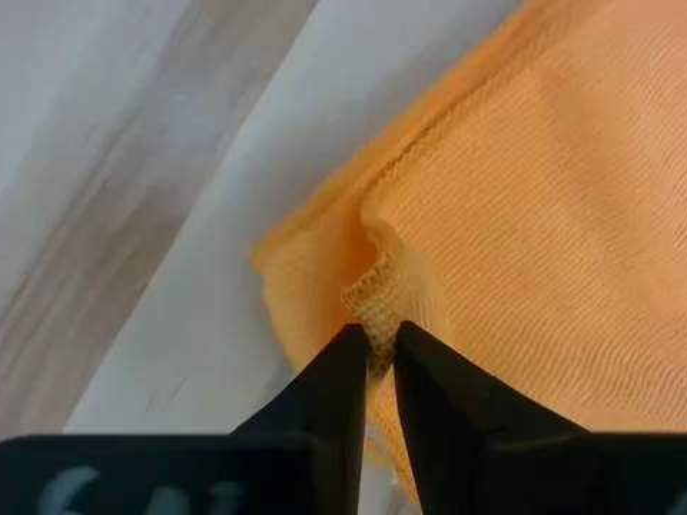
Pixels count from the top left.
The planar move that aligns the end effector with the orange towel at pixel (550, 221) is 2 inches to the right and 1 inch up.
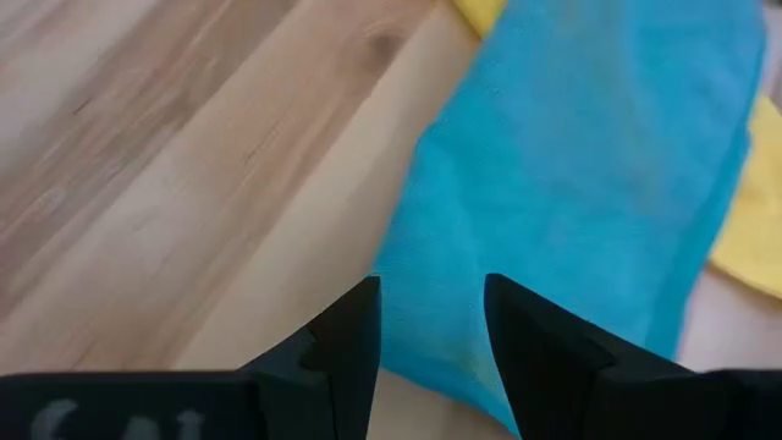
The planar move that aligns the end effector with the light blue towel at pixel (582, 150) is 3 inches to the right and 1 inch up.
